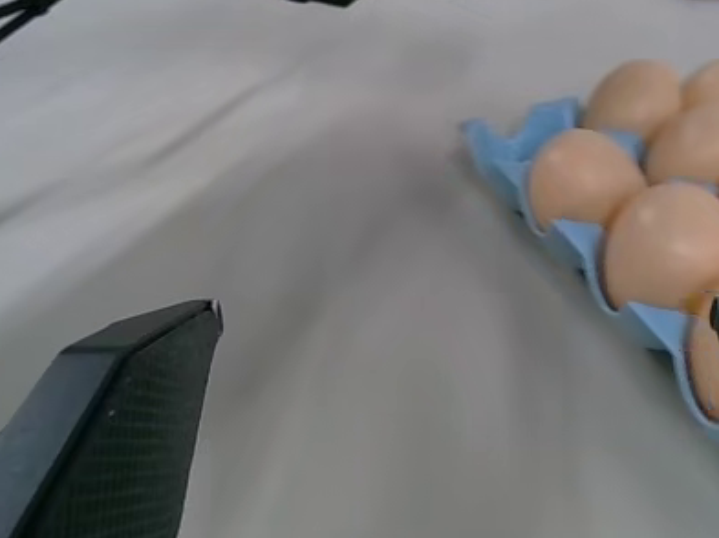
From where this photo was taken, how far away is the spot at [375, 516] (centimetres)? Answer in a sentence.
The distance between the lens and the spot at [375, 516] is 19.1 cm.
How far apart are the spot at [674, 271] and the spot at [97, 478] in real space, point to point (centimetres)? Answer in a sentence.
distance from the spot at [674, 271] to the spot at [97, 478] is roughly 18.0 cm
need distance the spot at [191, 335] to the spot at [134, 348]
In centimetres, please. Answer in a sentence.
The segment joining the spot at [191, 335] and the spot at [134, 348] has a length of 1.4 cm.
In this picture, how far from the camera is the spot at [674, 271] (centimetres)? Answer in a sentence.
In this image, the depth of the spot at [674, 271] is roughly 20.5 cm.
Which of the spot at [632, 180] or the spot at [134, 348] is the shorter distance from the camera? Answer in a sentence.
Looking at the spot at [632, 180] and the spot at [134, 348], what sits nearer the lens is the spot at [134, 348].
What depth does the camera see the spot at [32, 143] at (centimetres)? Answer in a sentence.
Looking through the camera, the spot at [32, 143] is about 37.3 cm away.
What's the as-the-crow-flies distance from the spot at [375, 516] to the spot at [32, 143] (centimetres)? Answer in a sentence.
The estimated distance from the spot at [32, 143] to the spot at [375, 516] is 27.6 cm.
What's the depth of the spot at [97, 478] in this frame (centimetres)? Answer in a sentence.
Seen from the camera, the spot at [97, 478] lies at a depth of 6.8 cm.
